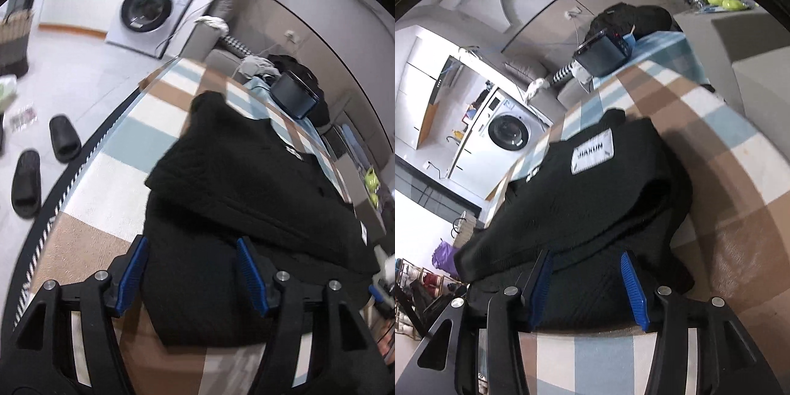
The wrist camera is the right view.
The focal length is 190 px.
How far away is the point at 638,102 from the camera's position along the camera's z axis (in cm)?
29.7

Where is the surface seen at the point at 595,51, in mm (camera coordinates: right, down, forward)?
(26, -739, 716)

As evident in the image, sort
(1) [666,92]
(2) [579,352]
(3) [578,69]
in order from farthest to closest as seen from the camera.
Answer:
1. (3) [578,69]
2. (1) [666,92]
3. (2) [579,352]

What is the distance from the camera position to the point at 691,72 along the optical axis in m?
0.676

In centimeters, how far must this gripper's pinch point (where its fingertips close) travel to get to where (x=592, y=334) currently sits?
8.2

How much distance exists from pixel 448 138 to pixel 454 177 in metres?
0.769

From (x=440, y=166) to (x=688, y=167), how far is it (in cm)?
371.1

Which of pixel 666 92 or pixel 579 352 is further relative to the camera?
pixel 666 92

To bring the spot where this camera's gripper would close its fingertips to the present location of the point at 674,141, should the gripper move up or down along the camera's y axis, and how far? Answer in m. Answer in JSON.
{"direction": "up", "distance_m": 0.110}

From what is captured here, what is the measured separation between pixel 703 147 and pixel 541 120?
215.0 centimetres

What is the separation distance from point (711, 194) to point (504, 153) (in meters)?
2.643

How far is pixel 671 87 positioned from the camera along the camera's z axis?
25.1cm

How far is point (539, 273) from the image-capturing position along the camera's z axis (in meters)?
0.090

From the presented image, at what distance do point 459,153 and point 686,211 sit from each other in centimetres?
307.1

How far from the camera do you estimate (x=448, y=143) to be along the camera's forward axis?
2531 millimetres

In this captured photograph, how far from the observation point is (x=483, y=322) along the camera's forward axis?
5.8 centimetres

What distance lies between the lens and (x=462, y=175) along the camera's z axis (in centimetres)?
258.2

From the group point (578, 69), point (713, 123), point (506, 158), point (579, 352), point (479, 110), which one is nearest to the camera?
point (579, 352)

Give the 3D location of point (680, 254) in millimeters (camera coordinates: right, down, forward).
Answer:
(72, 45, 134)

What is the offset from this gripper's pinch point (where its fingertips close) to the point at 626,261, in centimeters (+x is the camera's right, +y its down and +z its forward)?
(2.6, -0.3, -1.6)

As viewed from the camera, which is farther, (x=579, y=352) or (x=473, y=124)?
(x=473, y=124)

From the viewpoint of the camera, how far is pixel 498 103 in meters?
1.732

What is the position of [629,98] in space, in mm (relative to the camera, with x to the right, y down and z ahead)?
(75, -196, 324)

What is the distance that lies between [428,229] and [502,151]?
4.818ft

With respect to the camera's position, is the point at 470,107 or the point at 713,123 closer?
the point at 713,123

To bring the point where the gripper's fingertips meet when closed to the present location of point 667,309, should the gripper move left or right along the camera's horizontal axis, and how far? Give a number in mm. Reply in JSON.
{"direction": "right", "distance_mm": 36}

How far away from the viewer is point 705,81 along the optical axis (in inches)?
27.33
